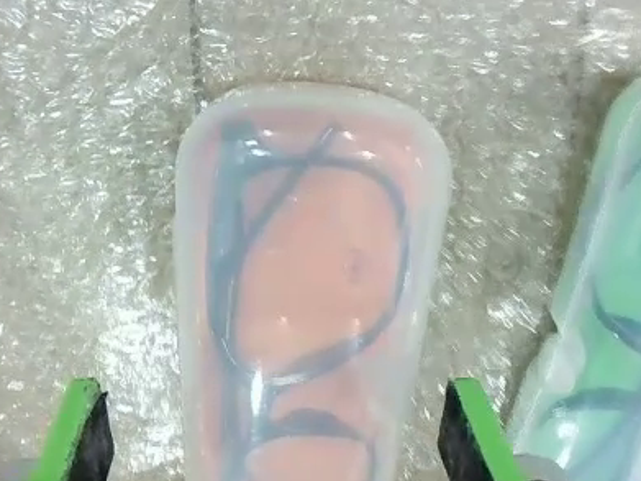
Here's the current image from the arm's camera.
How far is the bubble wrap at (5, 135) from me, looking through this camera? (in millimetres) Answer: 146 mm.
Quick one: point (177, 130) nearer the lens than the pink case at (309, 380)? Answer: Yes.
distance camera point (376, 206)
(in millimetres) Answer: 152 mm.
what depth is point (343, 299) at
(in millimetres) Answer: 163 mm.
What's the camera's distance to point (5, 337)? (in millimetres) Answer: 171 mm.
Camera-to-point (445, 178) range? (in millimetres) Answer: 150 mm.
